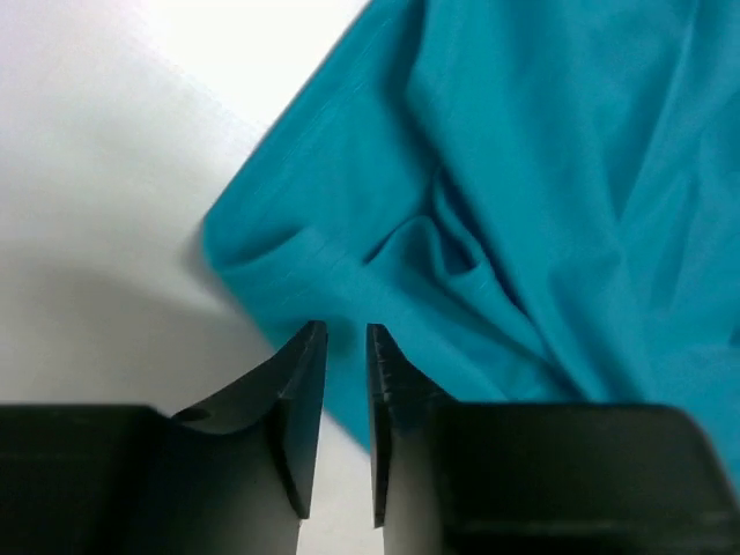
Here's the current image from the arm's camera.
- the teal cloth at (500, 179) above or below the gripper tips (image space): Above.
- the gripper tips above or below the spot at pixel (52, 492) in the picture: Above.
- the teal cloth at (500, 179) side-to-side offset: Right 0.058 meters.
